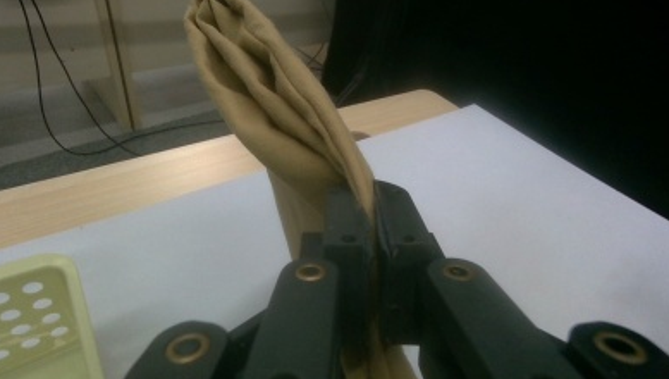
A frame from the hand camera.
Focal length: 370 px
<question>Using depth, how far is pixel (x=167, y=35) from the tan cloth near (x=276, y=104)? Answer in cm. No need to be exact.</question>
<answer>I'd say 146 centimeters.</answer>
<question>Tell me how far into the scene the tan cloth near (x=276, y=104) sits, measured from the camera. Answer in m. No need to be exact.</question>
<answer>That's 0.12 meters.</answer>
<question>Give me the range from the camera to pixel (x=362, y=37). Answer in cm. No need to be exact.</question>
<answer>About 153 centimeters.</answer>
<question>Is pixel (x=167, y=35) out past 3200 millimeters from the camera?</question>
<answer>No</answer>
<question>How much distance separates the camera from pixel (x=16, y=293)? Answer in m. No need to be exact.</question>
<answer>Estimated at 0.20 meters.</answer>
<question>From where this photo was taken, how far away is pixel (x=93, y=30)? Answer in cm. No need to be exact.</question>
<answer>116 centimeters, roughly.</answer>
